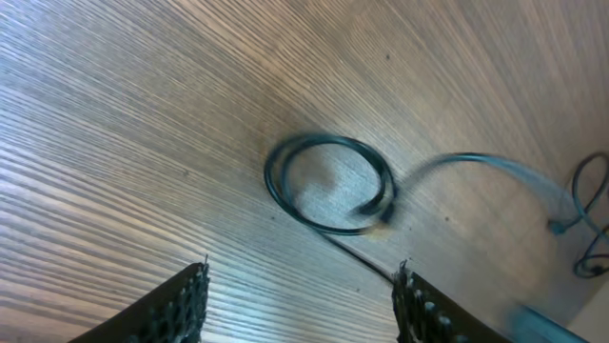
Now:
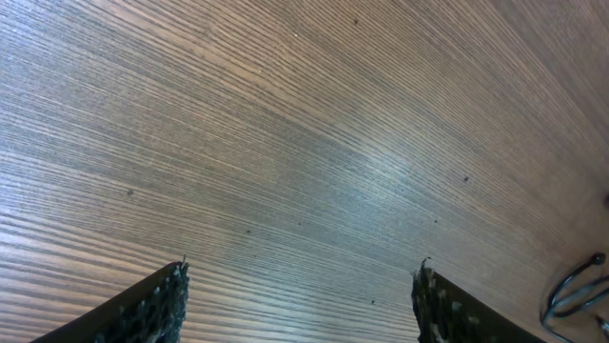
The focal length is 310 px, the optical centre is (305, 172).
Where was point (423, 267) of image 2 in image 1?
[404, 267]
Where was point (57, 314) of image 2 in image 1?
[103, 272]
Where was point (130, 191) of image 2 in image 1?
[187, 172]
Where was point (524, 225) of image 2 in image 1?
[485, 238]
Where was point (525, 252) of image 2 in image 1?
[482, 261]
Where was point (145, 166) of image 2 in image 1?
[203, 152]
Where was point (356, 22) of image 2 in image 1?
[387, 57]
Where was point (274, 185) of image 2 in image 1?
[301, 181]
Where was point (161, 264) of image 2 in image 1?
[197, 238]
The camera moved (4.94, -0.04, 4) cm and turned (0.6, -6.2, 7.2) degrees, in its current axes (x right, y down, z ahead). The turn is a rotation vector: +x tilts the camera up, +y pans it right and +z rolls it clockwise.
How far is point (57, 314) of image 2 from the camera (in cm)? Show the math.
In image 1: (103, 272)
Lens distortion: small
Without the rotation = (103, 272) rotated by (-0.6, 6.2, -7.2) degrees = (160, 291)
Shift in x = 160 - 57 = 103 px
Pixels from centre = 160 - 305 = -145 px
Depth = (focal length * move right - pixels from centre * move ahead) / shift = (310 * 4.94 - (-145) * 4) / 103 = (1531.4 - (-580)) / 103 = 2111.4 / 103 = 20.5 cm
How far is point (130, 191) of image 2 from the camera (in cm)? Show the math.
In image 1: (187, 172)
Lens distortion: small
Without the rotation = (187, 172) rotated by (-0.6, 6.2, -7.2) degrees = (225, 187)
Shift in x = 225 - 130 = 95 px
Pixels from centre = 225 - 305 = -80 px
Depth = (focal length * move right - pixels from centre * move ahead) / shift = (310 * 4.94 - (-80) * 4) / 95 = (1531.4 - (-320)) / 95 = 1851.4 / 95 = 19.5 cm
